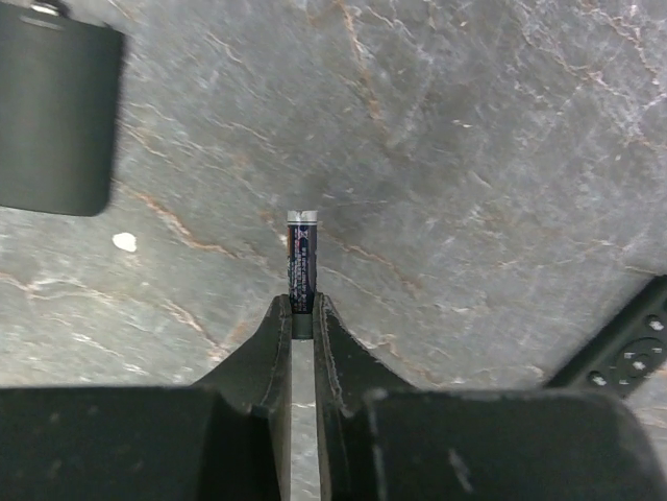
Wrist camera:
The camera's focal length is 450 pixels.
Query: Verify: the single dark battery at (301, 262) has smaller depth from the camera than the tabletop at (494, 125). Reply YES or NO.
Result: YES
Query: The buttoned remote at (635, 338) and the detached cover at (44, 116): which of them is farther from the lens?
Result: The buttoned remote
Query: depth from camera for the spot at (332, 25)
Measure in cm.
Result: About 14.3 cm
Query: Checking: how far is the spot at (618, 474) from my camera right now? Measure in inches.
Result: About 1.2 in
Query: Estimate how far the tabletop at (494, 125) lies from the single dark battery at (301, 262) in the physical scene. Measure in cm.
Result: About 9.1 cm
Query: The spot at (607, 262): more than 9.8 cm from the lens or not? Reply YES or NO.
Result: YES
